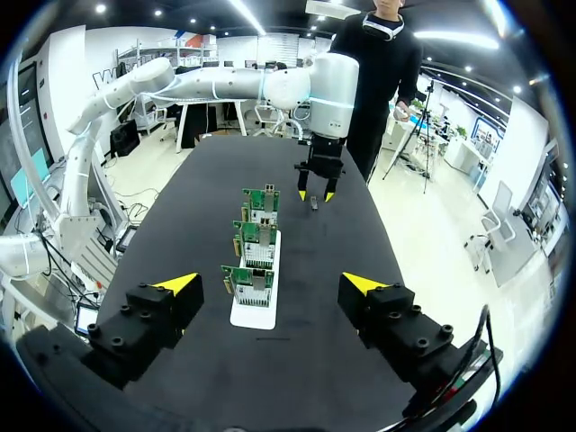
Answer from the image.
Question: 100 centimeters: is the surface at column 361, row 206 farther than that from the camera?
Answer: No

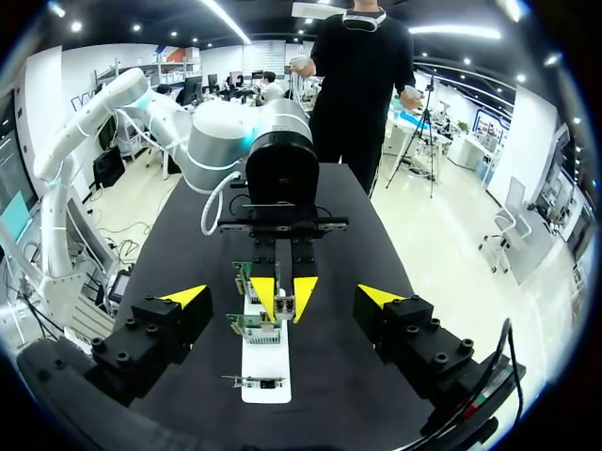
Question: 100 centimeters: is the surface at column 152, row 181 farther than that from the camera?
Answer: Yes

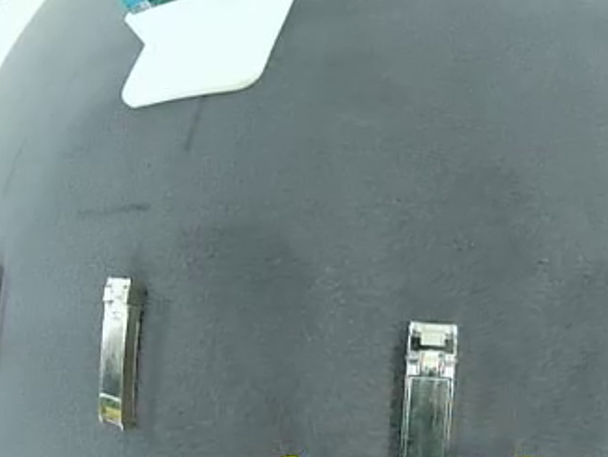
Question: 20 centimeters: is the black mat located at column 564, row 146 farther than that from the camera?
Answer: No

